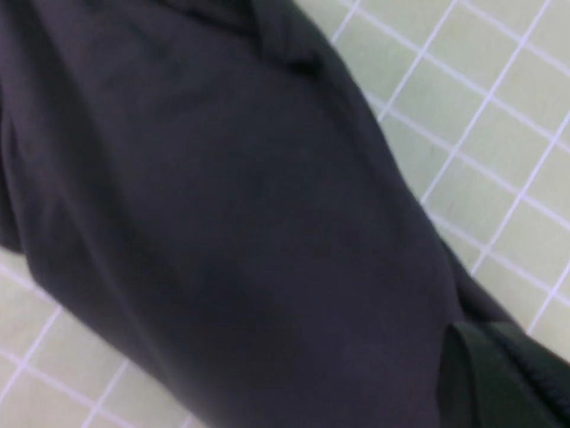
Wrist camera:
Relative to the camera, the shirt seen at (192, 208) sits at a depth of 300 mm.
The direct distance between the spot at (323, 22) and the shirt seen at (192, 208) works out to 136 mm.
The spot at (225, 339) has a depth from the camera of 298 mm.
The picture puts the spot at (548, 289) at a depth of 320 mm.
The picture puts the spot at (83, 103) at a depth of 299 mm.
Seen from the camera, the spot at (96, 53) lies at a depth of 299 mm.
